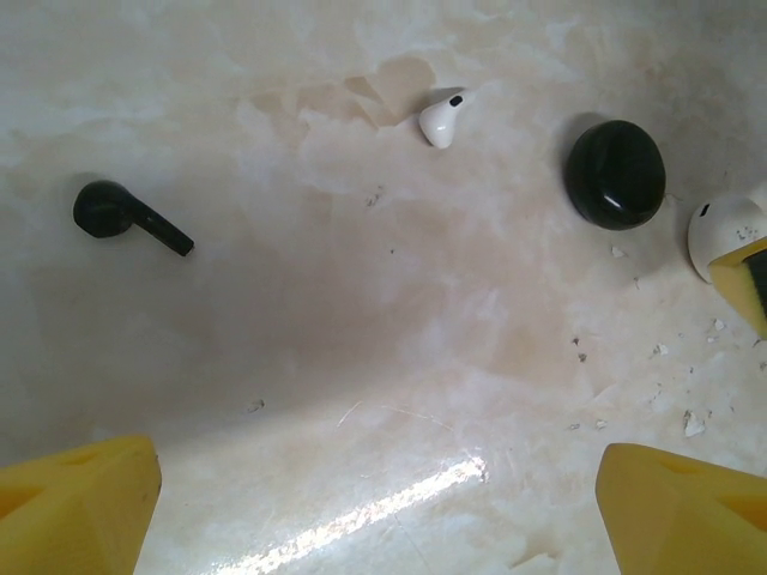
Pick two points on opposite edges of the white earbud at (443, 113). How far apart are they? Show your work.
True span ≈ 1.9 cm
Edge pixels: (429, 142), (452, 96)
Apparent span = √((452 - 429)² + (142 - 96)²) = 51 px
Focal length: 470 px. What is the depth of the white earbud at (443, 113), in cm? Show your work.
Depth = focal length · true span / apparent span = 470 · 1.9 / 51 = 17.5 cm
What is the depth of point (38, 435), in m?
0.128
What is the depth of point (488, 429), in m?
0.186
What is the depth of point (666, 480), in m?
0.072
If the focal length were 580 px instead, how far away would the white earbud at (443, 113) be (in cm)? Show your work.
Depth = focal length · true span / apparent span = 580 · 1.9 / 51 = 21.6 cm
